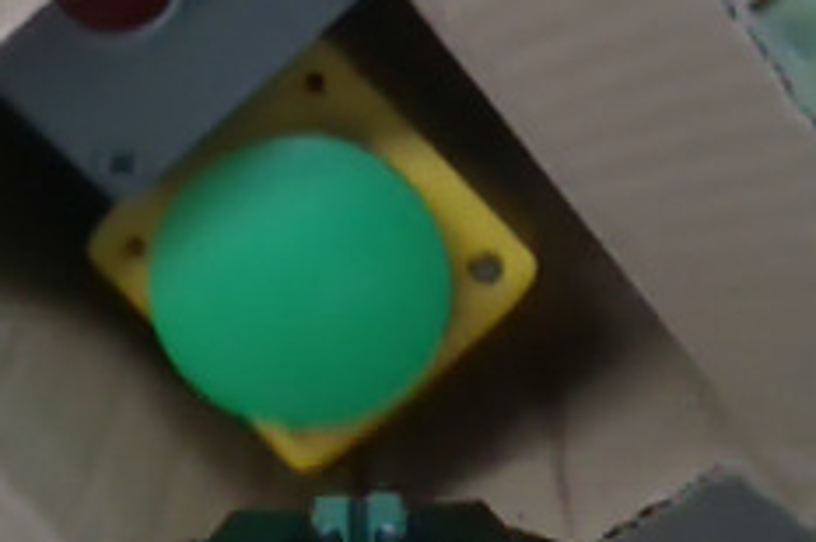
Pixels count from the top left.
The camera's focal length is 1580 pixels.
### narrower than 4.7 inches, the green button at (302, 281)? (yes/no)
yes

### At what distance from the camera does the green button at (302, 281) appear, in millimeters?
296

